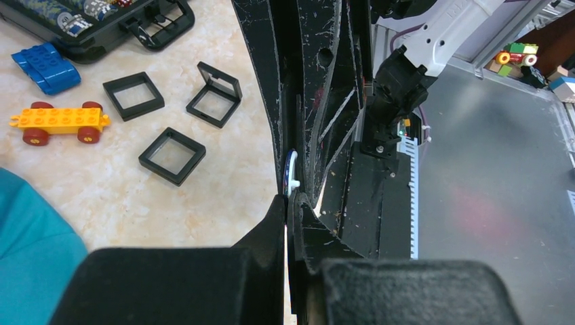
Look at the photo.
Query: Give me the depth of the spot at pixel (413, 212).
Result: 497 mm.
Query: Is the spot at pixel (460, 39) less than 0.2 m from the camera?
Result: No.
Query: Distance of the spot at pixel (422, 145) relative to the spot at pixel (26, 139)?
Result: 650 mm.
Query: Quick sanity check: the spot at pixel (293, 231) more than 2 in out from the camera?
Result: Yes.
